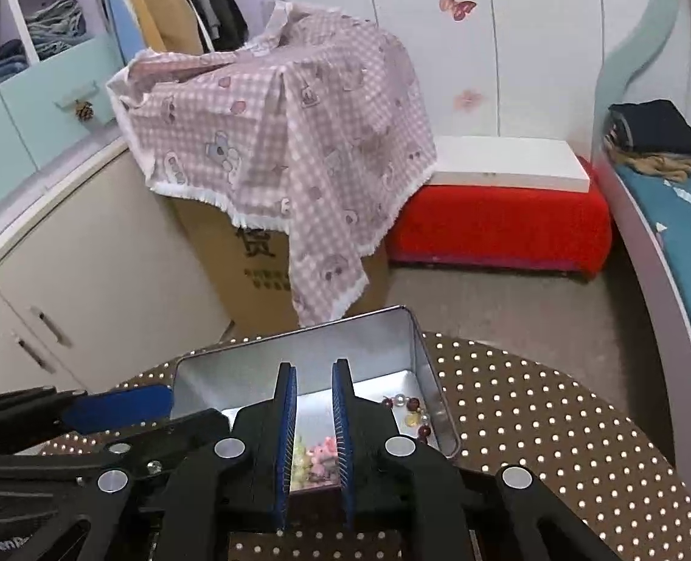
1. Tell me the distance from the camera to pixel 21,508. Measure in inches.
approx. 2.1 inches
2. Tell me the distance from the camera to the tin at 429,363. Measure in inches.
approx. 7.0 inches
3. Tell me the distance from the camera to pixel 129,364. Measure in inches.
approx. 31.7 inches
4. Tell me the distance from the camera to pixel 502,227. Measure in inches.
approx. 43.6 inches
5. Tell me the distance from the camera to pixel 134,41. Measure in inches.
approx. 28.4 inches
